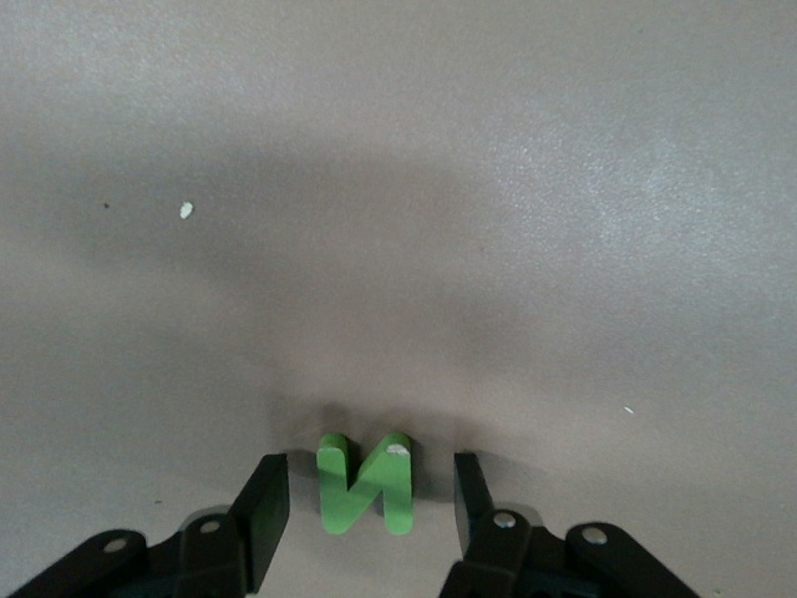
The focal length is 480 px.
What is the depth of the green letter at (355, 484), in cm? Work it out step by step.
True size ≈ 2.8 cm
Endpoints: (320, 484), (410, 484)
Apparent size = 410 - 320 = 90 px
Depth = focal length · true size / apparent size = 480 · 2.8 / 90 = 14.9 cm
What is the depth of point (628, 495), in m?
0.15
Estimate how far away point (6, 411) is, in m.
0.16
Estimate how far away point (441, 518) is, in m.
0.16
